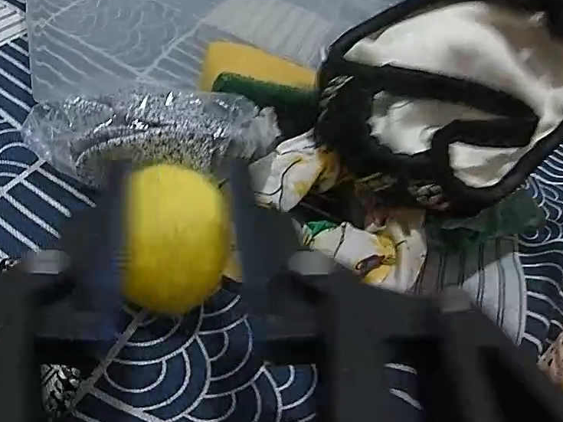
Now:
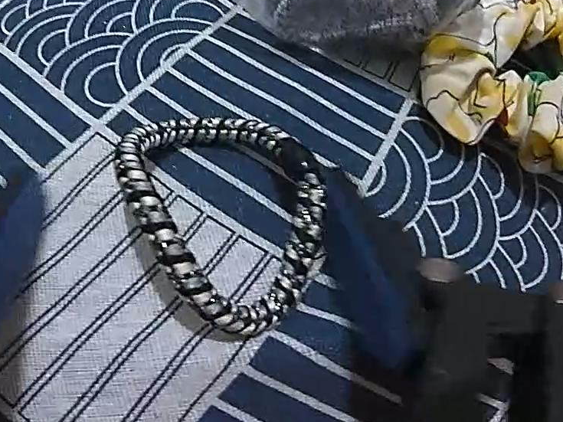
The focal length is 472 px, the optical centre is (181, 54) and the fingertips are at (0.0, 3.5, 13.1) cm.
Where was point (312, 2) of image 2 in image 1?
[103, 158]
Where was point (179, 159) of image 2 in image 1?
out of view
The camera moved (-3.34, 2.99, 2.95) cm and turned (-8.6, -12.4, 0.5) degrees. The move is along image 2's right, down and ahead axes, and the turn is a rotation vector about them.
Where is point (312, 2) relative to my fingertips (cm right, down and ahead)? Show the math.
Match in image 1: (103, 158)
Lens distortion: small
Without the rotation = (103, 158) rotated by (8.6, 12.4, -0.5) degrees = (207, 85)
Disparity in x = 207 − 312 = -105 px
Pixels from centre = 207 − 181 = 26 px
Depth = (focal length × move right − pixels from centre × move ahead) / disparity = (472 × (-3.34) − 26 × 2.95) / (-105) = (-1576.48 − 76.7) / (-105) = -1653.18 / (-105) = 15.7 cm
Right of the camera = (x − centre x) × depth / focal length = (312 − 181) × 15.7 / 472 = 4.4 cm
Down from the camera = (y − centre y) × depth / focal length = (2 − 54) × 15.7 / 472 = -1.7 cm
From the fingertips = (right, down, depth) − fingertips = (4.4, -1.7, 15.7) − (0.0, 3.5, 13.1) = (4.4, -5.2, 2.6) cm
Between the fingers? no
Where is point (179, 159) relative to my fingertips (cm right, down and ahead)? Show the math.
Match in image 1: out of view, so can't triangulate
Depth by eye ≈ 13.2 cm
Right of the camera = (x − centre x) × depth / focal length = (179 − 181) × 13.2 / 472 = -0.1 cm
Down from the camera = (y − centre y) × depth / focal length = (159 − 54) × 13.2 / 472 = 2.9 cm
From the fingertips = (right, down, depth) − fingertips = (-0.1, 2.9, 13.2) − (0.0, 3.5, 13.1) = (-0.1, -0.6, 0.1) cm
Between the fingers? yes
